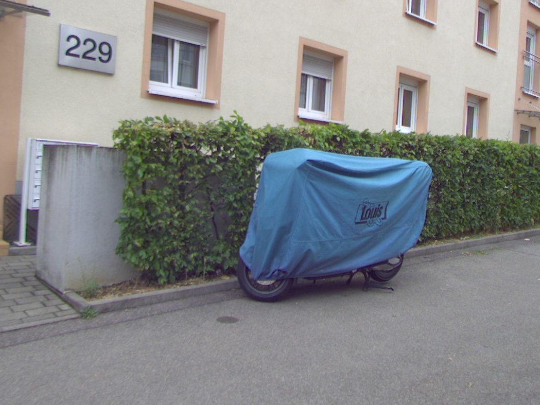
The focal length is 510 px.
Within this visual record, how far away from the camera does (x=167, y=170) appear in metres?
4.79

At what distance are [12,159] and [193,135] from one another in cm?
291

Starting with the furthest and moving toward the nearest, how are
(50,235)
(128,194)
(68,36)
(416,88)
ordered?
(416,88) → (68,36) → (50,235) → (128,194)

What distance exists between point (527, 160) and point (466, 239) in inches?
106

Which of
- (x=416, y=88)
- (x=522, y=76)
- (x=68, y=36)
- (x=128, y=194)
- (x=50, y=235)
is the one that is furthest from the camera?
(x=522, y=76)

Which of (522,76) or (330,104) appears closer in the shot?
(330,104)

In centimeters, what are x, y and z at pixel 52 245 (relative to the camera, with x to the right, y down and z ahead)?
(-200, 37, 471)

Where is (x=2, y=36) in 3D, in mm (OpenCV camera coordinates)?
(-3190, -1905, 5969)

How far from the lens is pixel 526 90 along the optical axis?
15225 millimetres

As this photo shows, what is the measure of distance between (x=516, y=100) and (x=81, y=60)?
12.7 meters

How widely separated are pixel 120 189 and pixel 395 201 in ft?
8.67

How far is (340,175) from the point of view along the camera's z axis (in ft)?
15.1

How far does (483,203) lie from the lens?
8.46 metres

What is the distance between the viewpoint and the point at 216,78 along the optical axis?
800 centimetres

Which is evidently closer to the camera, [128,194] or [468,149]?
[128,194]

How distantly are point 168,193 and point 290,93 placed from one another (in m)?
5.04

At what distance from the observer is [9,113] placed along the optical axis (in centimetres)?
611

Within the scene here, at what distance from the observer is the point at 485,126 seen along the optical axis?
13.9 m

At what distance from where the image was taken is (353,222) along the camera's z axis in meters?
4.72

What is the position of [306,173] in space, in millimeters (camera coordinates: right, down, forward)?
(317, -250, 4468)

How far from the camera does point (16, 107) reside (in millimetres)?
6168

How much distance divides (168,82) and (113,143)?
354 centimetres
